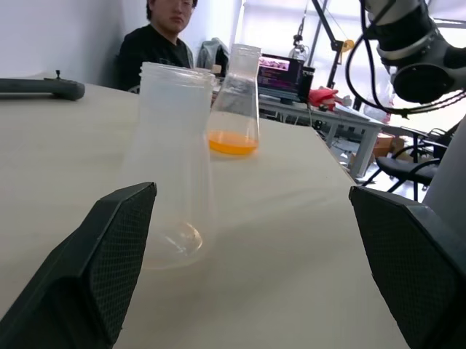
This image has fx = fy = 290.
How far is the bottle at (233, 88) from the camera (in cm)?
43.8
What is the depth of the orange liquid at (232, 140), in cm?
48.3
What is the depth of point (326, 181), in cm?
42.5
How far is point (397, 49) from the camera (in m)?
0.341
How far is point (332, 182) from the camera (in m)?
0.426
